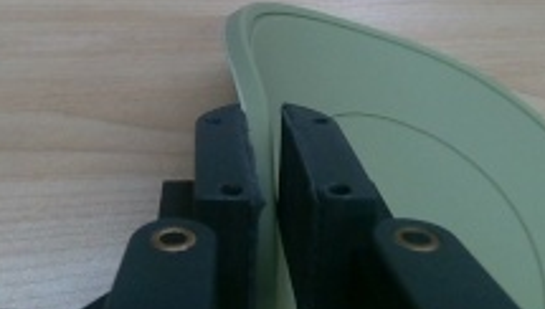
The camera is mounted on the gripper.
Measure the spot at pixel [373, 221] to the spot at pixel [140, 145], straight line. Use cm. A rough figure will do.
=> about 9 cm
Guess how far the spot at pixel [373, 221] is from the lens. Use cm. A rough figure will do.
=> about 8 cm
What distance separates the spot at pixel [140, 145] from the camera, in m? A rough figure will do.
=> about 0.16 m
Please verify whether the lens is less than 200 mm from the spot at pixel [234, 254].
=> yes
